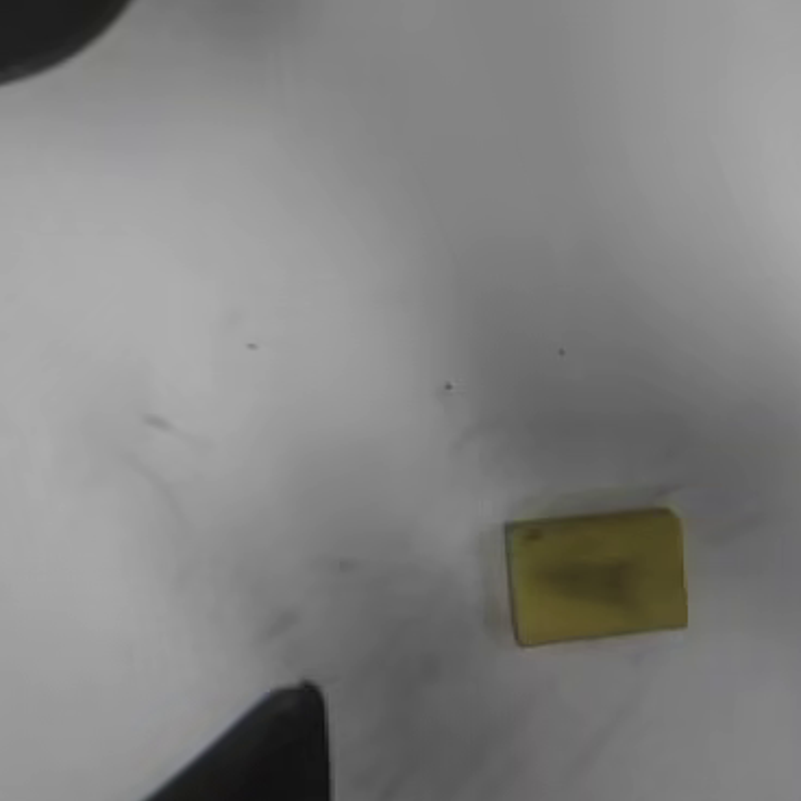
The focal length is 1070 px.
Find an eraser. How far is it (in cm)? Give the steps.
Pixel: (597, 577)
Edge pixels: (507, 585), (684, 565)
Size in the image = √((684 − 507)² + (585 − 565)²) = 178 px
Real size ≈ 3.3 cm
Distance = focal length × real size ÷ size in the image = 1070 × 3.3 ÷ 178 = 19.8 cm
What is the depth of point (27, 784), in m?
0.19
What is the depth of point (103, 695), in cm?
19.4
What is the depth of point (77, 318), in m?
0.18
